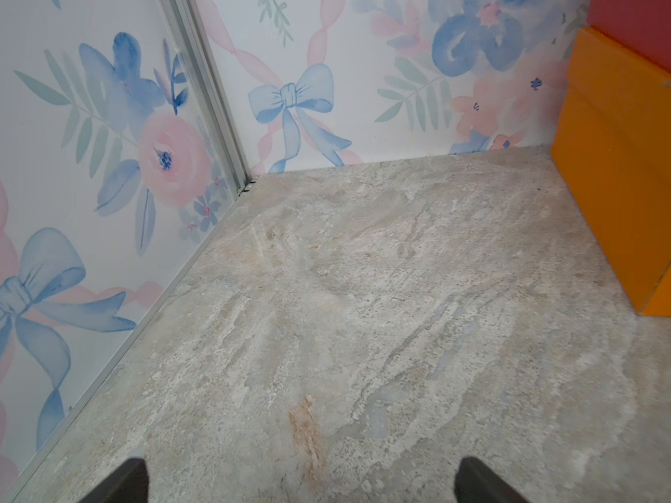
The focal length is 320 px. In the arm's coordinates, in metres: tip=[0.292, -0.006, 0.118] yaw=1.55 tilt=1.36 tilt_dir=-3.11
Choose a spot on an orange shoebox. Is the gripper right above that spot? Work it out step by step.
Orange shoebox: pixel (665, 161)
Going straight down, the gripper lands: below the picture
Error right in the picture ≈ 0.220 m
Error up in the picture ≈ 0.154 m
Picture right, in the arm's axes = (cos(yaw), sin(yaw)) = (cos(1.55), sin(1.55)) = (0.021, 1.000)
Picture up, in the arm's axes = (-sin(yaw), cos(yaw)) = (-1.000, 0.021)
Move = error right · picture right + error up · picture up = 0.220 · (0.021, 1.000) + 0.154 · (-1.000, 0.021) = (-0.149, 0.223) m
New position = tip + move = (0.292, -0.006) + (-0.149, 0.223) = (0.143, 0.217) m
Length of the move = √((-0.149)² + 0.223²) = 0.268 m
Lined up (within 0.02 m)? 0.268 ≥ 0.02, so no
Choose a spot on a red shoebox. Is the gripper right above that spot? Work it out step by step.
Red shoebox: pixel (668, 24)
Going straight down, the gripper lands: below the picture
Error right in the picture ≈ 0.244 m
Error up in the picture ≈ 0.213 m
Picture right, in the arm's axes = (cos(yaw), sin(yaw)) = (cos(1.55), sin(1.55)) = (0.021, 1.000)
Picture up, in the arm's axes = (-sin(yaw), cos(yaw)) = (-1.000, 0.021)
Move = error right · picture right + error up · picture up = 0.244 · (0.021, 1.000) + 0.213 · (-1.000, 0.021) = (-0.208, 0.248) m
New position = tip + move = (0.292, -0.006) + (-0.208, 0.248) = (0.084, 0.242) m
Length of the move = √((-0.208)² + 0.248²) = 0.324 m
Lined up (within 0.02 m)? 0.324 ≥ 0.02, so no
